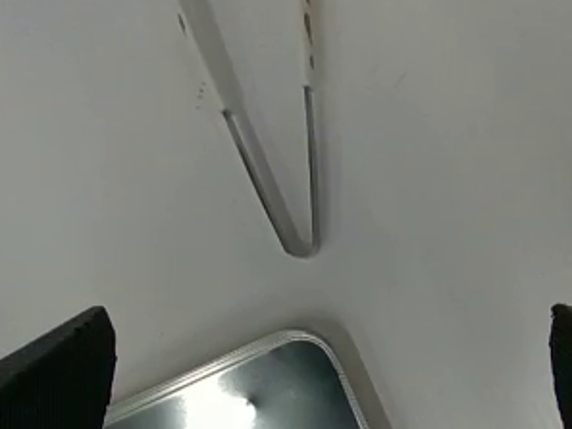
Question: Tell me how far into the scene the spot at x=472, y=385 sits, measured from the camera. Use cm.
Answer: 32.1cm

Question: If you measured from the camera, would the spot at x=72, y=328 or the spot at x=443, y=145 be closer?
Answer: the spot at x=72, y=328

Question: Give me the range from the camera to the spot at x=118, y=160. Use cm.
Answer: 38.0cm

Question: What's the camera depth reading for the spot at x=526, y=241, in cm?
Answer: 32.8cm

Question: How far off is the spot at x=289, y=418 from whoever took this picture, in cm?
Answer: 33.7cm

Question: What depth does the camera see the spot at x=274, y=231 at, in cm?
Answer: 35.4cm

Question: how far is it the spot at x=472, y=385 to the spot at x=118, y=160
Use cm.
Answer: 20.1cm

